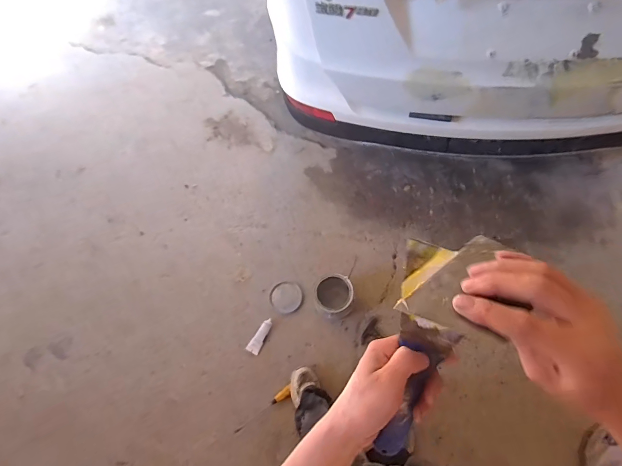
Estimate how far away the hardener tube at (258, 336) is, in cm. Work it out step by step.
Endpoints: (271, 319), (250, 353)
Real size ≈ 16.6 cm
Apparent size = √((271 − 250)² + (353 − 319)²) = 40 px
Focal length ≈ 360 px
Depth = focal length × real size / apparent size = 360 × 16.6 / 40 = 149.4 cm
